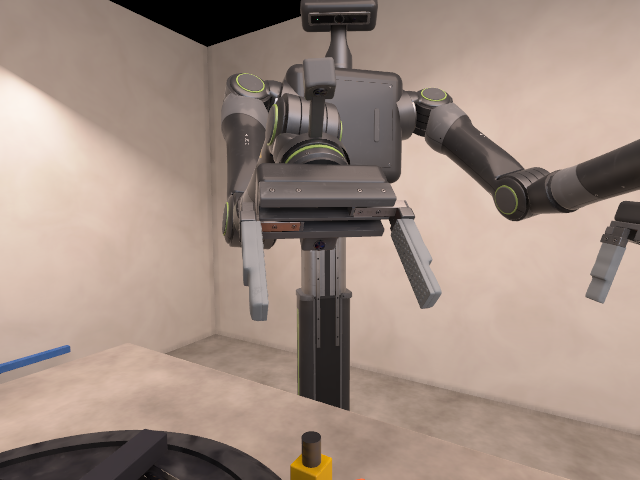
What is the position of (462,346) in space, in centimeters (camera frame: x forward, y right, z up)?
(232.6, 89.8, -67.1)

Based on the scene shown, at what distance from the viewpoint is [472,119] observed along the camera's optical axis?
2.196 meters

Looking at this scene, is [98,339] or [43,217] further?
[98,339]

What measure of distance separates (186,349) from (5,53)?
7.570ft

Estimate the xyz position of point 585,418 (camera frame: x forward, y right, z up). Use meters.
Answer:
(2.018, 1.452, -0.976)

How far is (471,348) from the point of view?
7.541 feet

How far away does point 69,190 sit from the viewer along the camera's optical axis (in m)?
2.361

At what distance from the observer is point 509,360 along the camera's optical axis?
2.192 m

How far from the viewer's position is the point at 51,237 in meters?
2.285

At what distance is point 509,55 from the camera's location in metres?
2.073

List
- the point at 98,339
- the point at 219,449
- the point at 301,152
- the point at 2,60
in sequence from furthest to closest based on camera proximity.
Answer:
the point at 98,339 > the point at 2,60 > the point at 219,449 > the point at 301,152

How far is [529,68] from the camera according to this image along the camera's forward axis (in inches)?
79.87

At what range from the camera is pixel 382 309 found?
2.587m

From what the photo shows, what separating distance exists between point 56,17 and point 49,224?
1.269m

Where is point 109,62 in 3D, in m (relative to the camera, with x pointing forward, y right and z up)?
(2.544, -1.451, 1.223)

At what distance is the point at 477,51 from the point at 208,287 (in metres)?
2.765

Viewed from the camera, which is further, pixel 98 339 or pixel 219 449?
pixel 98 339

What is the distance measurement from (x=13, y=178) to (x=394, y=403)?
2578 mm

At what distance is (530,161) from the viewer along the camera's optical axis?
206.0 centimetres

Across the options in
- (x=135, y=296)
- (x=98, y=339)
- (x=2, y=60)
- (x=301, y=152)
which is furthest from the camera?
(x=135, y=296)

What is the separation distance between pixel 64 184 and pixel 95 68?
2.672 ft

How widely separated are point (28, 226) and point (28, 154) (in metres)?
0.422

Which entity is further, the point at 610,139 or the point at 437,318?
the point at 437,318
